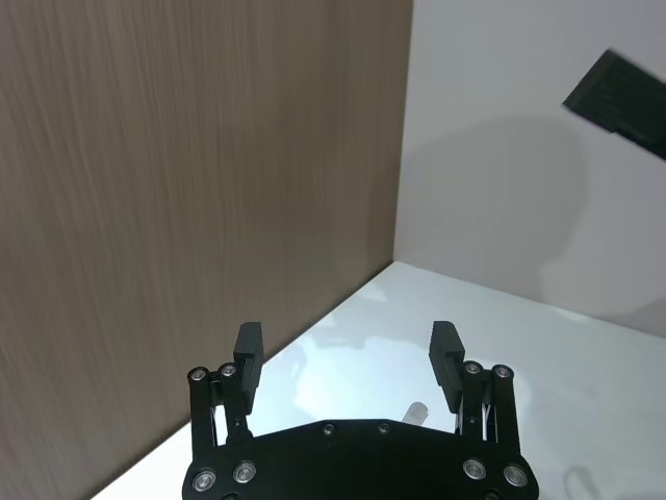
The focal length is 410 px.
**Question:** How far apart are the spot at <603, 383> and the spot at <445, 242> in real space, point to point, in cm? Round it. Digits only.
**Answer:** 29

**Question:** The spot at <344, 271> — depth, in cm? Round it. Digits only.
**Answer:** 61

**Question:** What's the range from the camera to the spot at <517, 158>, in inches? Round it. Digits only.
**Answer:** 22

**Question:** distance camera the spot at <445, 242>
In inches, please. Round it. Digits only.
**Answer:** 26

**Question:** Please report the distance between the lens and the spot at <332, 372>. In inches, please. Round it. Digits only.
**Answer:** 19

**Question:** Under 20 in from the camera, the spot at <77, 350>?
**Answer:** yes

